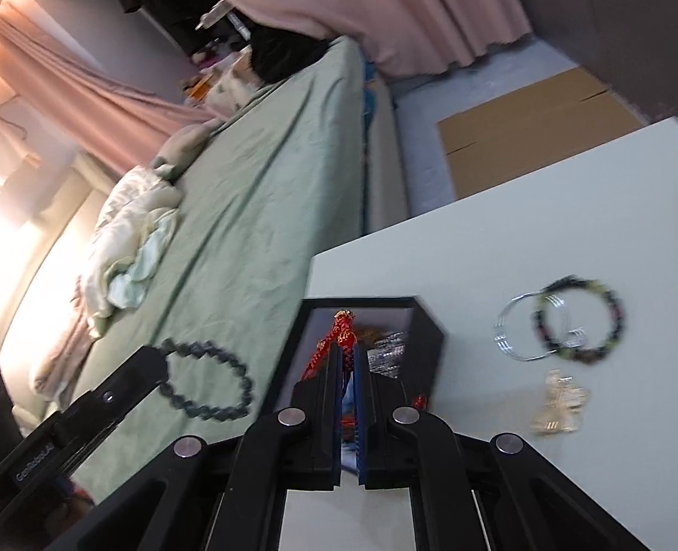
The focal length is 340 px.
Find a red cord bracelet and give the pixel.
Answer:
(341, 335)

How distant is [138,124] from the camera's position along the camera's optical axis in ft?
5.55

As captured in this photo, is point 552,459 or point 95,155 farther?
point 95,155

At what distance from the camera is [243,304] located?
449 millimetres

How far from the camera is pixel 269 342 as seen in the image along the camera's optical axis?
0.38 m

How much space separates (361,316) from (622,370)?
19.8 centimetres

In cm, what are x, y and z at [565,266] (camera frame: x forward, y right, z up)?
(20.8, 16.9, 0.6)

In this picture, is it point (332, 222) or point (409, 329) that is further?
point (332, 222)

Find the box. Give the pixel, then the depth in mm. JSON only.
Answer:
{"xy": [425, 327], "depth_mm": 215}

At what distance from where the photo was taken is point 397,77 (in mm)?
1469

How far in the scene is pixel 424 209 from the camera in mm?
1010

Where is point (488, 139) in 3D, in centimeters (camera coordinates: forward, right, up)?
(99.7, 51.5, 46.8)

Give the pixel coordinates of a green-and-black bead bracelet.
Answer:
[580,319]

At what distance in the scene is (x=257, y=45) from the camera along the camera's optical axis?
1.31m

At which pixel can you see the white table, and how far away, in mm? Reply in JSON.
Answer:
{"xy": [615, 202], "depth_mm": 197}

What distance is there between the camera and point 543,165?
793 millimetres

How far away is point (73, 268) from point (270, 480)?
2.34 metres

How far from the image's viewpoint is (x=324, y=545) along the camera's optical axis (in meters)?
0.20

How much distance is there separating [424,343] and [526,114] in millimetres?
1117

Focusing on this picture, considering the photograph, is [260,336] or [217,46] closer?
[260,336]

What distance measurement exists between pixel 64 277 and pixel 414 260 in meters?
2.22
